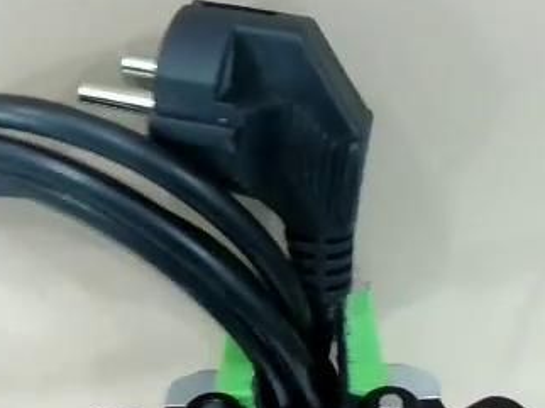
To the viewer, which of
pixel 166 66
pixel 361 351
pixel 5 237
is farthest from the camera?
pixel 5 237

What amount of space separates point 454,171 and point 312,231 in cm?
4.8

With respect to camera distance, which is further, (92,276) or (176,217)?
(92,276)

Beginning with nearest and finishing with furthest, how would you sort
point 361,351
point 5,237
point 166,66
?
point 166,66, point 361,351, point 5,237

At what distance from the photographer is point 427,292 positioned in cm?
15.9

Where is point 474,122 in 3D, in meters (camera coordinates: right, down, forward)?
(0.048, -0.019, 0.141)

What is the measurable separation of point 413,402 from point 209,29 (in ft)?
0.247

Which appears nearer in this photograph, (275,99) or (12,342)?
(275,99)

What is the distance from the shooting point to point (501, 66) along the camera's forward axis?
0.135 metres

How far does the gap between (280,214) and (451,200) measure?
0.053m

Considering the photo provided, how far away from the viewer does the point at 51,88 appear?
0.133 meters

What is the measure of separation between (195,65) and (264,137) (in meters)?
0.018

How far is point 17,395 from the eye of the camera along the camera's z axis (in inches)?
6.60

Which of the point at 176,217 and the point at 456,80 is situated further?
the point at 456,80

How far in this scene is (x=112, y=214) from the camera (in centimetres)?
11.2

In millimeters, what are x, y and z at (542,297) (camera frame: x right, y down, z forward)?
(76, 27, 162)

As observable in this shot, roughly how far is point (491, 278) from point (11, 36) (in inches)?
5.34

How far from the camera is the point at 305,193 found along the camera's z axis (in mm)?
113

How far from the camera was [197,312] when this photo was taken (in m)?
0.158

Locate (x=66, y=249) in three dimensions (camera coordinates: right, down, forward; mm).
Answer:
(-52, 12, 149)

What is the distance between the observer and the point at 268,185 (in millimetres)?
113

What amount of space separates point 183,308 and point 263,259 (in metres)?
0.046

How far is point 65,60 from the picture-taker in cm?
13.1
